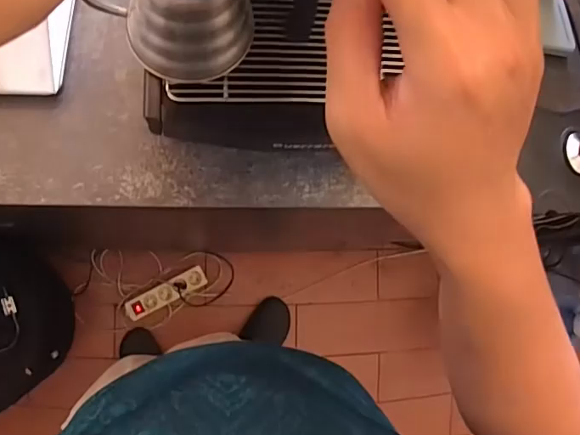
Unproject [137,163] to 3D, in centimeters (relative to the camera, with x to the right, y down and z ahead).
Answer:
(-16.2, -5.7, 53.6)

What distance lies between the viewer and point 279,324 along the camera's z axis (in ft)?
4.452

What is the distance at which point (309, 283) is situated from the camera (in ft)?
4.722

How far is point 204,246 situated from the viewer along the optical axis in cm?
136.9

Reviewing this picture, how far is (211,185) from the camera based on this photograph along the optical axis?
1.800 feet

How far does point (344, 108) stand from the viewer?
0.623ft

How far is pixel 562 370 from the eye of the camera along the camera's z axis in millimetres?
272

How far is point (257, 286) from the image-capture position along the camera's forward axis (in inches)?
55.21

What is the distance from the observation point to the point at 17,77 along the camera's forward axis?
18.61 inches

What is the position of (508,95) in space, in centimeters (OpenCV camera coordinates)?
(8.0, -4.2, 17.3)

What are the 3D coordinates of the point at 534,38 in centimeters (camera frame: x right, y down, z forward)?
(9.7, -6.5, 17.8)

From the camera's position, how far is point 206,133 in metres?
0.453
